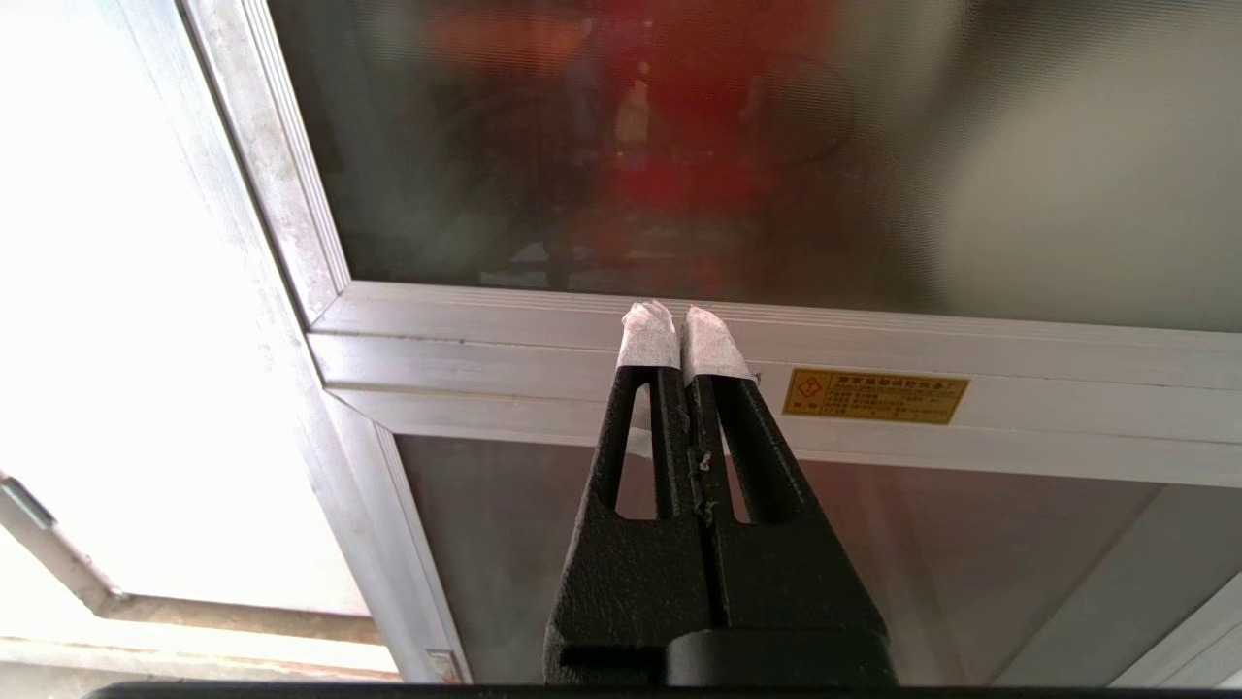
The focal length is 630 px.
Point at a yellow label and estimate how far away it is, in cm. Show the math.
Pixel: (876, 394)
Edges: (788, 390), (959, 402)
Size in the image = sqrt((959 - 788)^2 + (402 - 390)^2) = 171 px
Real size ≈ 9.2 cm
Depth = focal length * real size / size in the image = 630 * 9.2 / 171 = 33.9 cm
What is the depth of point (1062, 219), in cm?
29.5
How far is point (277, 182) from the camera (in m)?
0.29
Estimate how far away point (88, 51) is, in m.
0.47
